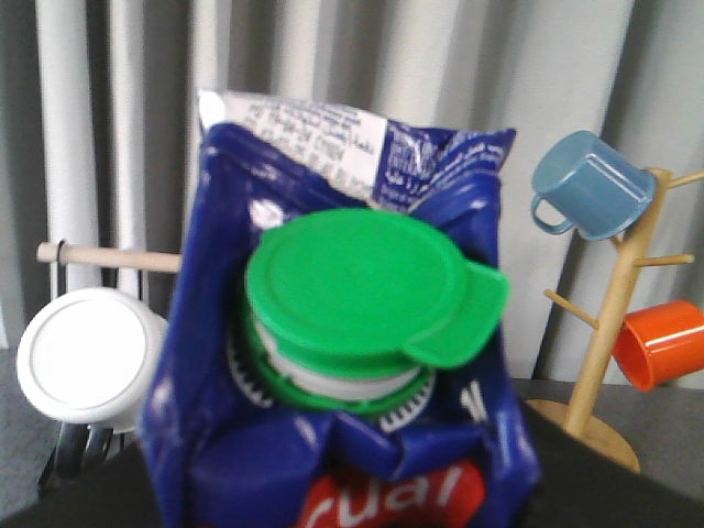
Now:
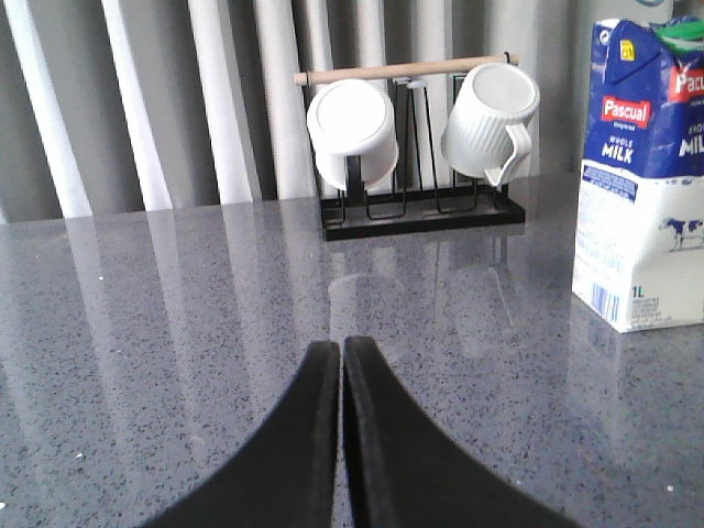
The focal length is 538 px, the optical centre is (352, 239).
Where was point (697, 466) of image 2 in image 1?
out of view
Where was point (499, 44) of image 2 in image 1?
hidden
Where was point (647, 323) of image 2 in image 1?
out of view
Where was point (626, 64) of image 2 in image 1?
out of view
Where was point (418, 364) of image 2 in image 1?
out of view
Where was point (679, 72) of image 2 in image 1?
out of view
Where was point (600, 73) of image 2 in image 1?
out of view
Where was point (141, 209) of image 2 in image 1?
out of view
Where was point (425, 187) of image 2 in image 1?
hidden
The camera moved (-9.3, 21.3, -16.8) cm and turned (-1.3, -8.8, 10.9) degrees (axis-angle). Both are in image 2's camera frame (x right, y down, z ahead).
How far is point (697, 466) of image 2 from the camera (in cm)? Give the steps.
Same point in image 1: out of view, so can't triangulate
Depth ≈ 25.7 cm
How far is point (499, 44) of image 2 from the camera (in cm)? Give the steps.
Same point in image 1: hidden, so can't triangulate
Depth ≈ 71.3 cm
